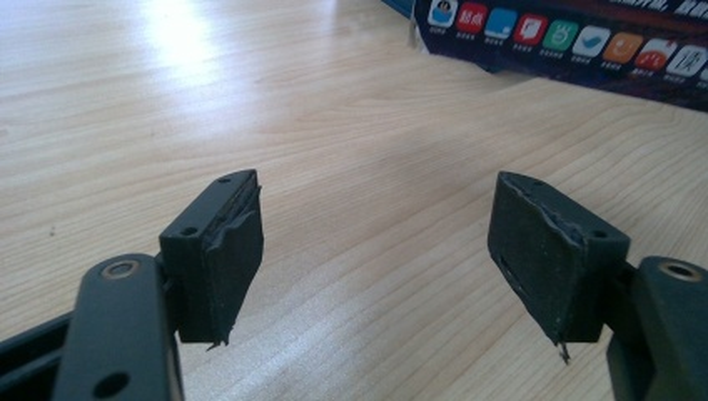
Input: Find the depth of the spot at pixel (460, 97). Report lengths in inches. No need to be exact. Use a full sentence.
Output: The spot at pixel (460, 97) sits 11 inches from the camera.
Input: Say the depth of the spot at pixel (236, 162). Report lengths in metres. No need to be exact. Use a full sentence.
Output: The spot at pixel (236, 162) has a depth from the camera of 0.22 metres.
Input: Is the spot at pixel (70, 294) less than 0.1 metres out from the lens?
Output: Nope.
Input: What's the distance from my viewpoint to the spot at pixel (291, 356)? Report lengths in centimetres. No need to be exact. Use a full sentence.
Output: From where the picture was taken, the spot at pixel (291, 356) is about 15 centimetres away.
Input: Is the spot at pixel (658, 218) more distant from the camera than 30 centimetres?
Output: Nope.
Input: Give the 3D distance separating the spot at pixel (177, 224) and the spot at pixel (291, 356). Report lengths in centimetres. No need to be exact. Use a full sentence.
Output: The distance of the spot at pixel (177, 224) from the spot at pixel (291, 356) is about 10 centimetres.
